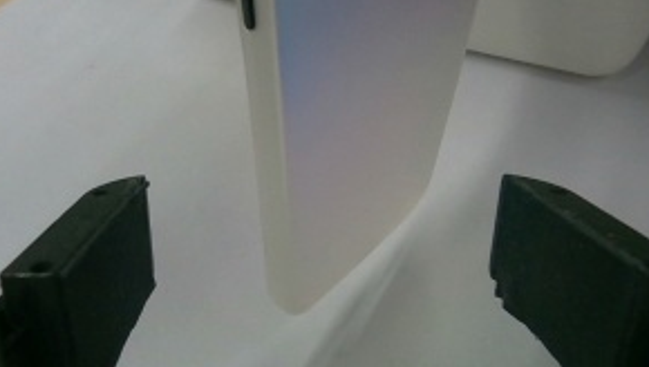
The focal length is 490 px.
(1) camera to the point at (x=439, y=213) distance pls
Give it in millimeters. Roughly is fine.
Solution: ~216 mm
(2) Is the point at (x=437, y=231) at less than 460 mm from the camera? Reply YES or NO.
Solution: YES
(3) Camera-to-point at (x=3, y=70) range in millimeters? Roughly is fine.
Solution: ~291 mm
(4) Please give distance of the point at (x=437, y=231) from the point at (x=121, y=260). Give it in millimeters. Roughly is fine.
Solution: ~153 mm
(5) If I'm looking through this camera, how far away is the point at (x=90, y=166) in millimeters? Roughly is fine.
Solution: ~239 mm
